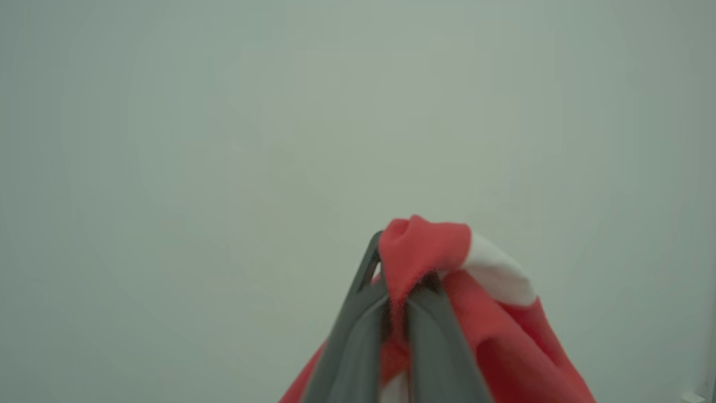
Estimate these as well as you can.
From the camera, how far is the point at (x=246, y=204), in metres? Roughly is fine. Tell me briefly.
From the lens, the point at (x=246, y=204) is about 0.55 metres away.

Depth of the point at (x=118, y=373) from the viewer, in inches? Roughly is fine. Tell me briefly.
Seen from the camera, the point at (x=118, y=373) lies at a depth of 22 inches.

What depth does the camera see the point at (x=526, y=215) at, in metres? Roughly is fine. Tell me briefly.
In this image, the depth of the point at (x=526, y=215) is roughly 0.59 metres.

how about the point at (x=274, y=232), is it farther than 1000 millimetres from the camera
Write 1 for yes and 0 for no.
0

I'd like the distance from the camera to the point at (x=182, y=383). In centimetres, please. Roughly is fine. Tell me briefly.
The point at (x=182, y=383) lies at roughly 56 centimetres from the camera.

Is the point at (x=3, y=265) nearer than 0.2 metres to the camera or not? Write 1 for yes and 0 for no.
0

